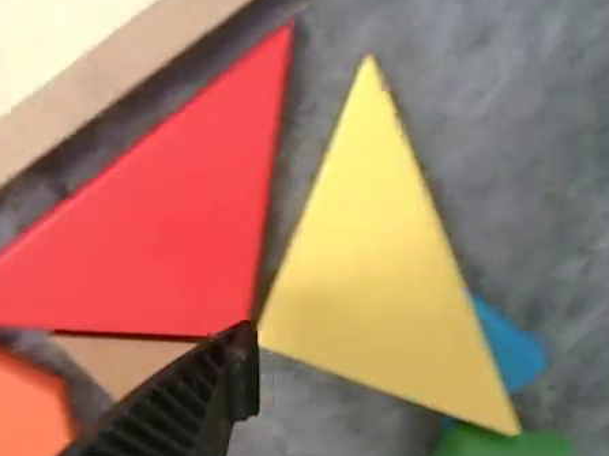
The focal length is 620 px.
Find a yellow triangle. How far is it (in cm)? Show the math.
Position in the image: (368, 301)
Edges: (262, 315), (449, 243)
Size in the image = √((449 − 262)² + (315 − 243)²) = 200 px
True size ≈ 4.6 cm
Depth = focal length × true size / size in the image = 620 × 4.6 / 200 = 14.3 cm
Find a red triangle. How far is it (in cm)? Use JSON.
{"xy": [150, 251], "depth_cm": 13.1}
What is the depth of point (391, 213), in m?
0.138
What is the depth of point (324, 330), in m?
0.145
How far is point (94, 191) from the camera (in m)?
0.126
